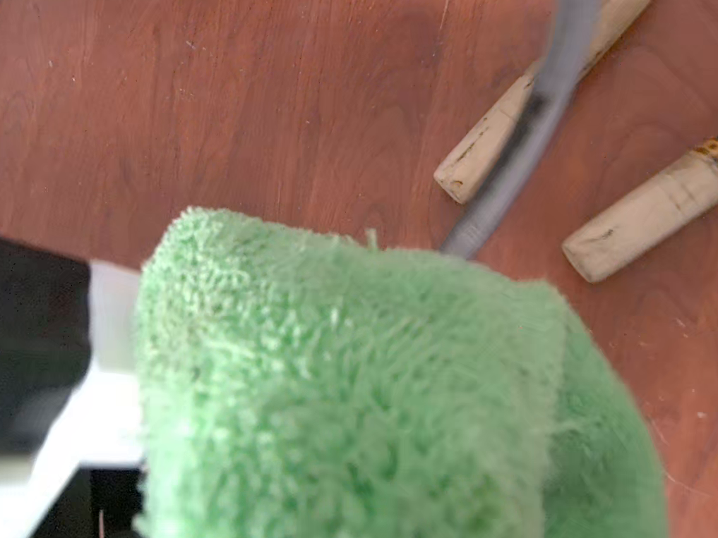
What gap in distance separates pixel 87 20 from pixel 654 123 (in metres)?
0.46

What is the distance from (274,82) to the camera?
1.072 feet

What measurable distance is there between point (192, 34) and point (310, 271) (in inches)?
14.60

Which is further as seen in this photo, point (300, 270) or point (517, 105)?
point (517, 105)

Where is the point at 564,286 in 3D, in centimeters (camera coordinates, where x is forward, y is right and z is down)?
(24.0, 10.1, 0.8)

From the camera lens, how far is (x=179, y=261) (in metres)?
0.06

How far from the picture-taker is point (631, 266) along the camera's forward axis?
0.752 feet

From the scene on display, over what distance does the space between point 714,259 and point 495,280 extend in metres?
0.20

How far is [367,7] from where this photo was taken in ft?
1.00

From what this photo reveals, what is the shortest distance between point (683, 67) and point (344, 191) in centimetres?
18.1

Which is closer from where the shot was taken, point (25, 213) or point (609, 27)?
point (609, 27)

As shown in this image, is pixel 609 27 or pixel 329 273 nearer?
pixel 329 273

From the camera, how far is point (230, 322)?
0.06 meters

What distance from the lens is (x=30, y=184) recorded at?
0.42 meters

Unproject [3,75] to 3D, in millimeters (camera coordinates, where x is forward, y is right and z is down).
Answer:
(465, -363, -185)

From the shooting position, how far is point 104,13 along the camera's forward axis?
41.3cm

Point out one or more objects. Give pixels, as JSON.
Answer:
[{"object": "green cloth", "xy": [346, 466]}]

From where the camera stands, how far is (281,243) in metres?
0.07
